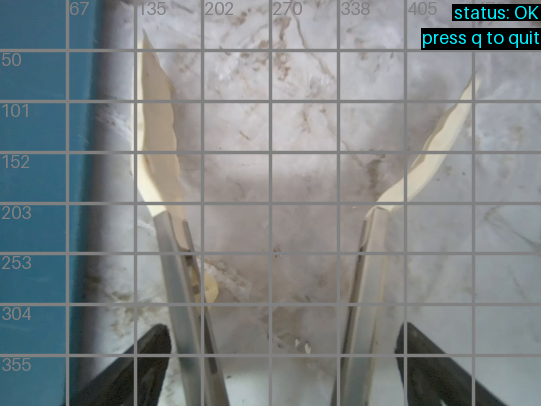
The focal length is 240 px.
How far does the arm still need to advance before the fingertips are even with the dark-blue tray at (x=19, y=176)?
Around 5.2cm forward.

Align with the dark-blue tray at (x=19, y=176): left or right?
Easy: left.

